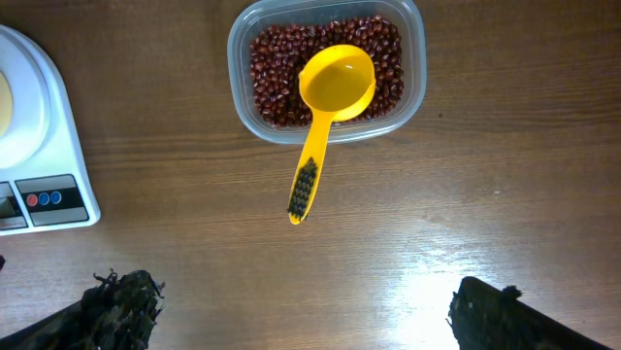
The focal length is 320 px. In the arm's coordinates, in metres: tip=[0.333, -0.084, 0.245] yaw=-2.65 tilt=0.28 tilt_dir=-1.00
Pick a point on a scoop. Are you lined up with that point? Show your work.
Scoop: pixel (334, 83)
Spot straight below the gripper: (313, 189)
Offset right in the image ~ 0.017 m
Offset up in the image ~ 0.087 m
Image right, in the arm's axes = (cos(yaw), sin(yaw)) = (cos(-2.65), sin(-2.65)) = (-0.882, -0.472)
Image up, in the arm's axes = (-sin(yaw), cos(yaw)) = (0.472, -0.882)
Move = offset right * image right + offset up * image up = 0.017 * (-0.882, -0.472) + 0.087 * (0.472, -0.882) = (0.026, -0.085) m
New position = tip + move = (0.333, -0.084) + (0.026, -0.085) = (0.359, -0.169) m
Distance to move = sqrt(0.026**2 + (-0.085)**2) = 0.089 m
Lined up (within 0.02 m)? 0.089 >= 0.02, so no
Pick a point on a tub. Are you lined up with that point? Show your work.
Tub: pixel (243, 58)
Spot straight below the gripper: (313, 189)
Offset right in the image ~ -0.061 m
Offset up in the image ~ 0.106 m
Image right, in the arm's axes = (cos(yaw), sin(yaw)) = (cos(-2.65), sin(-2.65)) = (-0.882, -0.472)
Image up, in the arm's axes = (-sin(yaw), cos(yaw)) = (0.472, -0.882)
Move = offset right * image right + offset up * image up = -0.061 * (-0.882, -0.472) + 0.106 * (0.472, -0.882) = (0.104, -0.065) m
New position = tip + move = (0.333, -0.084) + (0.104, -0.065) = (0.437, -0.149) m
Distance to move = sqrt(0.104**2 + (-0.065)**2) = 0.123 m
Lined up (within 0.02 m)? 0.123 >= 0.02, so no
